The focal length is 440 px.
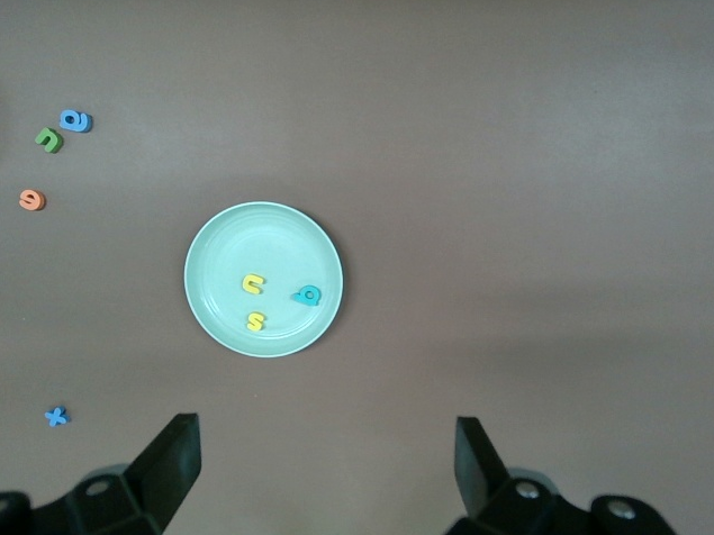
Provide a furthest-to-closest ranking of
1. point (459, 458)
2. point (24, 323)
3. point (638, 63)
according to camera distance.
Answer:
point (24, 323) → point (638, 63) → point (459, 458)

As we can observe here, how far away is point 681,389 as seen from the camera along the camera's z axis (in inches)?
22.91

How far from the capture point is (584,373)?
1.907ft

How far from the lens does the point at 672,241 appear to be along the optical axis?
1.809 feet

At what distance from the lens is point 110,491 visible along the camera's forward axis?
105 mm

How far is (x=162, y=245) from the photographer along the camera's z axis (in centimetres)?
56.6

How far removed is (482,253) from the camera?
55.9 cm

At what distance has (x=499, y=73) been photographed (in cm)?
52.4

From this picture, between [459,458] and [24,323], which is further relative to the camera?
[24,323]

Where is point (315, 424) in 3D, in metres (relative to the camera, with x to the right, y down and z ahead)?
(-0.057, 0.217, 0.602)

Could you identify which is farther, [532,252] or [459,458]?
[532,252]

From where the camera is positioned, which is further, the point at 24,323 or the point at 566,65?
the point at 24,323

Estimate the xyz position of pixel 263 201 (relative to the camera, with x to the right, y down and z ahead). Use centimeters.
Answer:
(-11.2, -7.9, 52.6)

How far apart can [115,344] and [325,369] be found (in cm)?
28.8

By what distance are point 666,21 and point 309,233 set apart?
1.627ft

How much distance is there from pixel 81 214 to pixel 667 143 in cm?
74.7

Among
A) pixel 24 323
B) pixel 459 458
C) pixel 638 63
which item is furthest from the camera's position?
pixel 24 323

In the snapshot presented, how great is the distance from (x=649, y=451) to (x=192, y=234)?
68.9 cm

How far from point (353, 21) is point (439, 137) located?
0.563ft

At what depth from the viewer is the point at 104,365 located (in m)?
0.595

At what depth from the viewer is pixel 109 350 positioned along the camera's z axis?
591mm

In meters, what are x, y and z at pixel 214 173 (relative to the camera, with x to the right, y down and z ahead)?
(-0.180, -0.119, 0.550)

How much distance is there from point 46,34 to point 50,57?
0.088 ft
